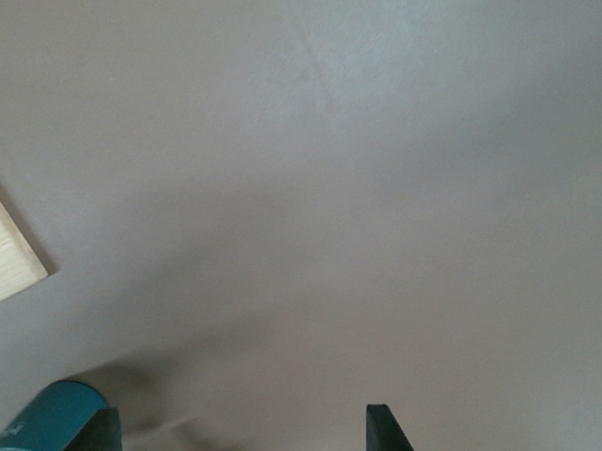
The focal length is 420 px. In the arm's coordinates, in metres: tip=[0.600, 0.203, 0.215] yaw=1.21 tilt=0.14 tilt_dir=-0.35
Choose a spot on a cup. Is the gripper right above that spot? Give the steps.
Cup: pixel (30, 439)
Spot straight below the gripper: (256, 266)
Error right in the image ≈ -0.178 m
Error up in the image ≈ -0.115 m
Image right, in the arm's axes = (cos(yaw), sin(yaw)) = (cos(1.21), sin(1.21)) = (0.353, 0.936)
Image up, in the arm's axes = (-sin(yaw), cos(yaw)) = (-0.936, 0.353)
Move = error right · image right + error up · image up = -0.178 · (0.353, 0.936) + (-0.115) · (-0.936, 0.353) = (0.045, -0.207) m
Goal = tip + move = (0.600, 0.203) + (0.045, -0.207) = (0.645, -0.004) m
Distance to move = √(0.045² + (-0.207)²) = 0.212 m
Lined up (within 0.02 m)? 0.212 ≥ 0.02, so no
